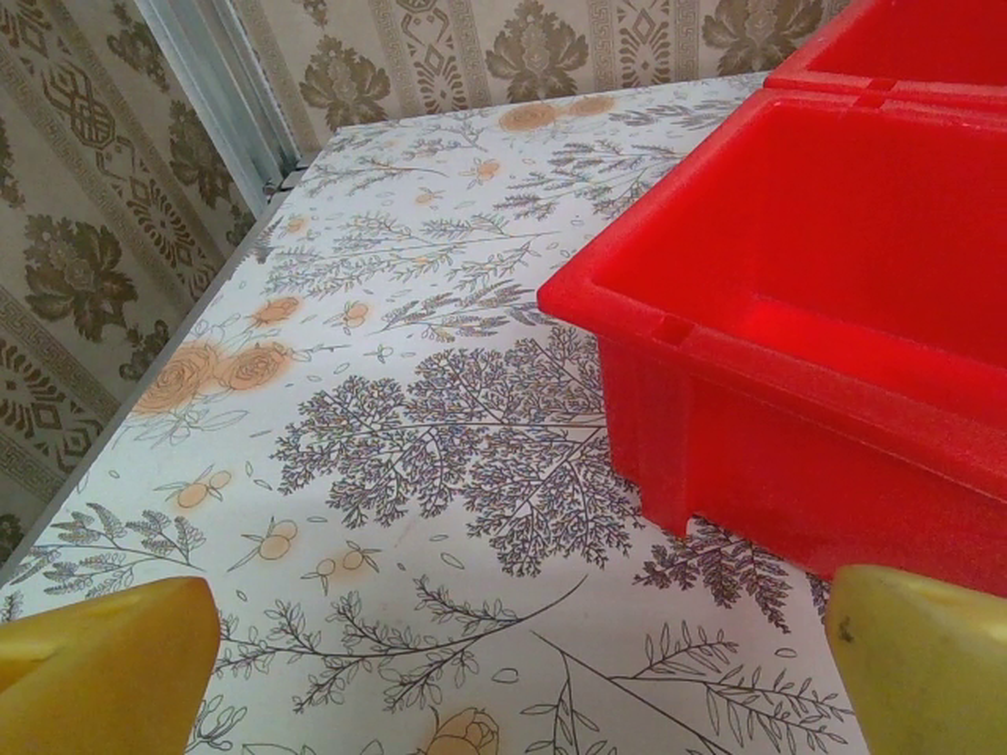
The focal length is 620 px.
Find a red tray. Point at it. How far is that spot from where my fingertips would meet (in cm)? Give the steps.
Where the fingertips would meet: pixel (520, 602), depth ≈ 9.4 cm
Red tray: pixel (795, 305), depth ≈ 23.0 cm
Ahead = object depth - fingertip depth = 23.0 - 9.4 = 13.6 cm
Right of the fingertips ≈ 10.6 cm
Down from the fingertips ≈ -6.2 cm
Total distance = √(ahead² + right² + down²) = √(13.6² + 10.6² + (-6.2)²) = 18.3 cm
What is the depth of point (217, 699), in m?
0.174
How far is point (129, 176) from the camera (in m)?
0.369
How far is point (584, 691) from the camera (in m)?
0.157
